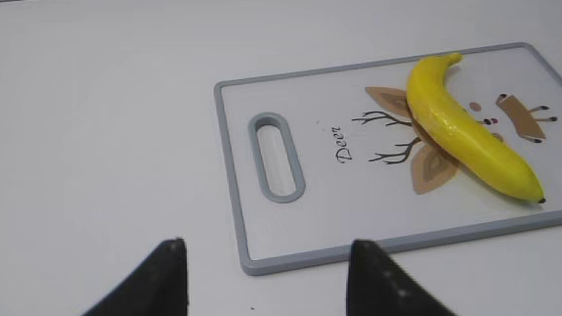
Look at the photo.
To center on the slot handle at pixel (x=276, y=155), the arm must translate right.
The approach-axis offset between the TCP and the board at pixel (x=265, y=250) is 232 millimetres.
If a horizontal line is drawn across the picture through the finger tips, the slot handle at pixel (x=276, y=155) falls above it.
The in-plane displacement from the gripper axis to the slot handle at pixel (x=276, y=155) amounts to 12 millimetres right and 95 millimetres down.
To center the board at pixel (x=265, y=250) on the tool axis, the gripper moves 2 millimetres right and 141 millimetres down.
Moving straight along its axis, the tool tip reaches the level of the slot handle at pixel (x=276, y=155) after 325 millimetres.
